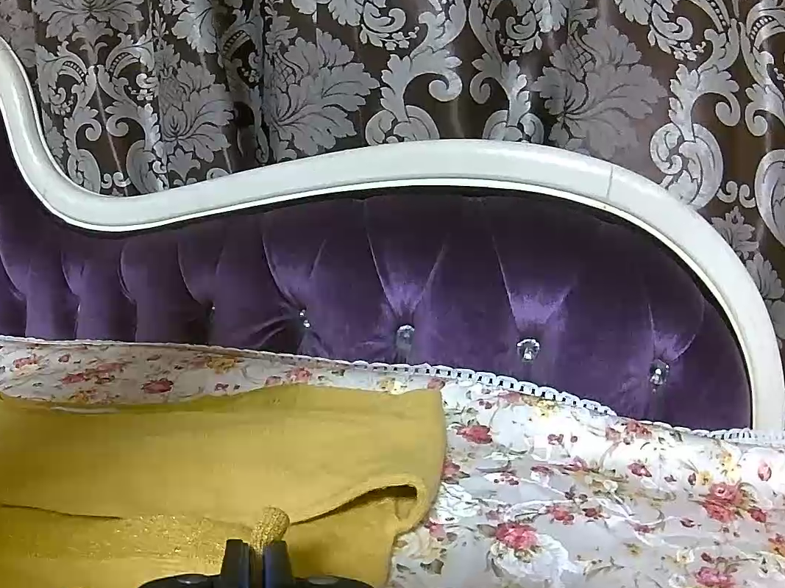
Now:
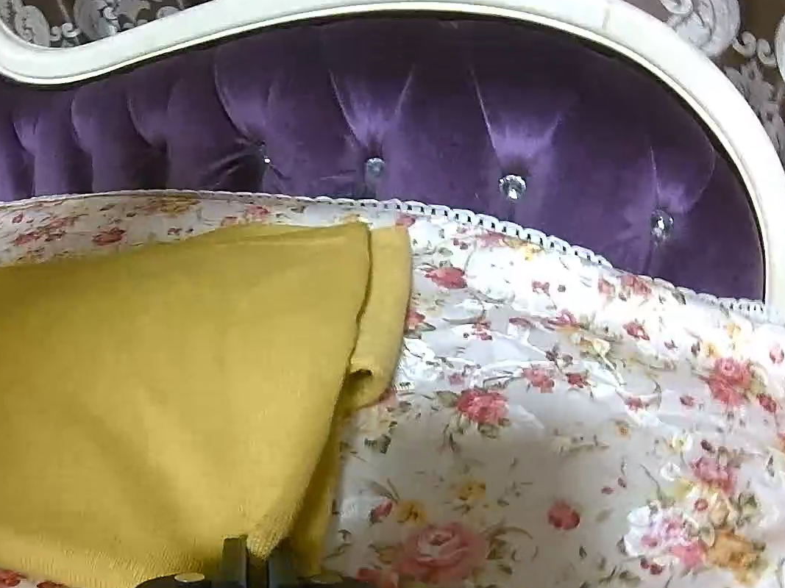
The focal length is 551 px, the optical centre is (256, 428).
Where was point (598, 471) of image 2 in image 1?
[616, 586]
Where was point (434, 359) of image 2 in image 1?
[471, 499]
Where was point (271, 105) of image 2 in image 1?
[315, 272]
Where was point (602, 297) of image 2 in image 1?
[609, 443]
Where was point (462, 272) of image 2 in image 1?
[487, 429]
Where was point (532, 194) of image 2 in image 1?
[545, 355]
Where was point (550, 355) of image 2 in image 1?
[568, 495]
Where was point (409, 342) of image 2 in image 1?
[448, 486]
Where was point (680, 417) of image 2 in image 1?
[681, 536]
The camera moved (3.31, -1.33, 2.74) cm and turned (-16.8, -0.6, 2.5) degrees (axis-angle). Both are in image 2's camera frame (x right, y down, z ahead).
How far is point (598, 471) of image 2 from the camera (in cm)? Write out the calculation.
Same point in image 1: (616, 586)
Lens distortion: too large to triangulate
Depth ~ 18.1 cm
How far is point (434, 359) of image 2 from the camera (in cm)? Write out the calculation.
Same point in image 1: (471, 499)
Lens distortion: too large to triangulate
Depth ~ 23.1 cm
